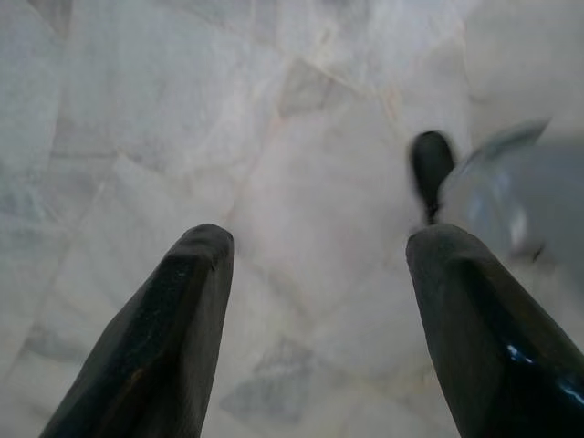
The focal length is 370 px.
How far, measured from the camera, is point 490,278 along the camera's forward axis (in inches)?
2.67

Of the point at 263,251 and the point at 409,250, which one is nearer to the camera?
the point at 409,250

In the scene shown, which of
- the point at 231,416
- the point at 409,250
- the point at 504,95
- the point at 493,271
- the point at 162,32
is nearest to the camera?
the point at 493,271

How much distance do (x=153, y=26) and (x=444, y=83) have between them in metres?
0.482

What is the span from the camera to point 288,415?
29.71 inches

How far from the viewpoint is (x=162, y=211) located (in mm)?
690

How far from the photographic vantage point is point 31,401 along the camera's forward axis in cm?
91.2

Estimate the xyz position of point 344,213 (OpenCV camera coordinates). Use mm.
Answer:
(85, -8, 633)

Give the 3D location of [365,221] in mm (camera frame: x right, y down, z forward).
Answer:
(121, 5, 630)

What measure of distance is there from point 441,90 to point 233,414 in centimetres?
74.1

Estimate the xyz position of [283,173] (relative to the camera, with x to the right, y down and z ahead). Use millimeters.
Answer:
(-19, -77, 634)

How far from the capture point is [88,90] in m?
0.660

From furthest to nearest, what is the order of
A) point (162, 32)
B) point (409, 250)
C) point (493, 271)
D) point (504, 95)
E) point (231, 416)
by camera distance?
point (231, 416)
point (162, 32)
point (504, 95)
point (409, 250)
point (493, 271)

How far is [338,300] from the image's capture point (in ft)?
2.199

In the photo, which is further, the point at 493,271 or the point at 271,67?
the point at 271,67

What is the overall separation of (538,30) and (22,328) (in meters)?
1.170

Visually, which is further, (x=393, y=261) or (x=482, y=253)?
(x=393, y=261)

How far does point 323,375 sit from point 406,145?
0.455m

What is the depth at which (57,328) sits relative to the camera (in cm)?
84.1

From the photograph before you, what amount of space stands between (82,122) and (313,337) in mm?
585

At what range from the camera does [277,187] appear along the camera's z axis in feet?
2.105

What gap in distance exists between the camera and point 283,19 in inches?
22.77

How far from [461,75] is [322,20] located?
0.748 feet
